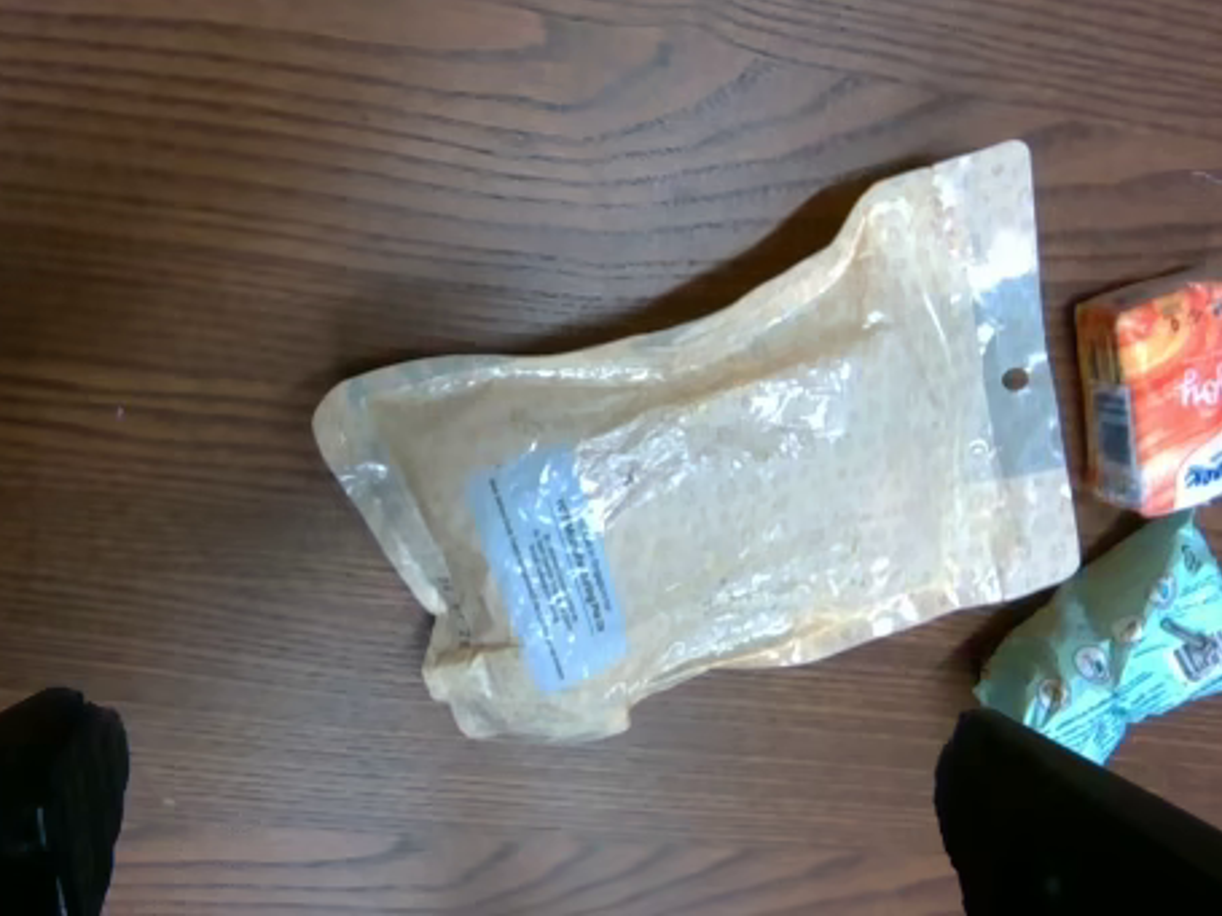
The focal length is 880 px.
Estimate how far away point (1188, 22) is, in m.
0.285
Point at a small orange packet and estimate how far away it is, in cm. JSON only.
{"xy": [1177, 347], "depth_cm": 28.0}
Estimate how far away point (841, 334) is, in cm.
26.5
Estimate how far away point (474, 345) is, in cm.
28.0
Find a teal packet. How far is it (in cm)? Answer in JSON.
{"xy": [1137, 646], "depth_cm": 29.8}
